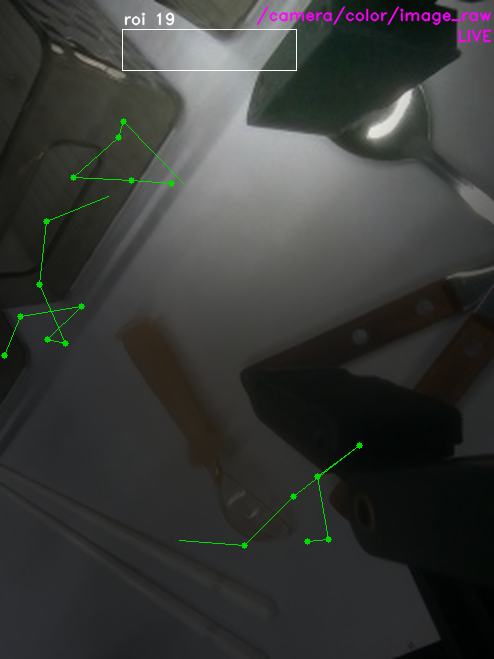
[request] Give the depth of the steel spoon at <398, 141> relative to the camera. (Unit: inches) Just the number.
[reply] 6.2
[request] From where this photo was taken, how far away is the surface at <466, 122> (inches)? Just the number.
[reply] 5.9
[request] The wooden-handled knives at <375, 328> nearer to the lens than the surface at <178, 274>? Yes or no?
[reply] yes
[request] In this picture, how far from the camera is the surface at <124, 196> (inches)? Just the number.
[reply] 9.2
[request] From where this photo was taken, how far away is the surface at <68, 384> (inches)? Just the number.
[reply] 11.5
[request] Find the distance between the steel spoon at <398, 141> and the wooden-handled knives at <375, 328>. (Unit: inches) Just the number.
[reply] 2.7
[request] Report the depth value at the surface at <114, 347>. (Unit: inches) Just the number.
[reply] 10.4
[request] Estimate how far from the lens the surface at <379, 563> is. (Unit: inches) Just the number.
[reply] 7.7
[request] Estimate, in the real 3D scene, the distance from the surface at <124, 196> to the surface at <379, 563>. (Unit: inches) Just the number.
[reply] 8.3
